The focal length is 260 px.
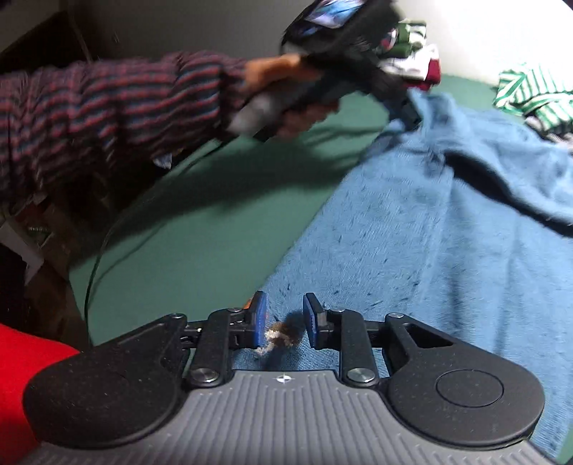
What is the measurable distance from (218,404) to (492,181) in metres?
0.266

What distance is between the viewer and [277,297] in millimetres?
179

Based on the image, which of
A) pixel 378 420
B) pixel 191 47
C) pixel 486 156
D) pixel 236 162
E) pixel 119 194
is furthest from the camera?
pixel 119 194

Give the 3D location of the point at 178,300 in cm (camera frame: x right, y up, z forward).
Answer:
(-9.4, -6.2, 21.9)

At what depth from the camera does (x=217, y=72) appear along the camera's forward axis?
0.196m

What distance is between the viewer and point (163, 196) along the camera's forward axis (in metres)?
0.357

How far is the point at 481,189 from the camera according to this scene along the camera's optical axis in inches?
7.75

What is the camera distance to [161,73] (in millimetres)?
185

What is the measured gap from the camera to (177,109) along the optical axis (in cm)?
20.3

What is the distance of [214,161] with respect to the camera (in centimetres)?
37.9

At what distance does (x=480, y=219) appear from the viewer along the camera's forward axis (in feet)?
0.590

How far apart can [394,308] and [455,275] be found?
54mm

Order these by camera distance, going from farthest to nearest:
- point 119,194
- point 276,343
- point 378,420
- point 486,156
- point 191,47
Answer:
point 119,194
point 191,47
point 486,156
point 276,343
point 378,420

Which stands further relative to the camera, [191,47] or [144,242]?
[191,47]

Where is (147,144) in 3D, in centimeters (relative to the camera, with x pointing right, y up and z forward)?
(-12.5, 7.8, 21.0)

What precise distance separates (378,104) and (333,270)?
33.6 cm

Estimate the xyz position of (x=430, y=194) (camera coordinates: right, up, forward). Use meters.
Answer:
(0.126, 0.031, 0.204)

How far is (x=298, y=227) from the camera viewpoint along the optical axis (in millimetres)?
241

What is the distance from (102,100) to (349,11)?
0.211 m

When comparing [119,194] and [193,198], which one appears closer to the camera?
[193,198]

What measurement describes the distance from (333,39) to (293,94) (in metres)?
0.069

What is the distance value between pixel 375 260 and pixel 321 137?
0.725 feet

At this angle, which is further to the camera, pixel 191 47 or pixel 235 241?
pixel 191 47
